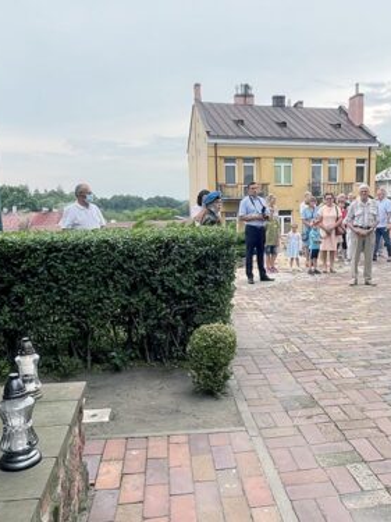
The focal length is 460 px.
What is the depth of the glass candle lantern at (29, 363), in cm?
258.0
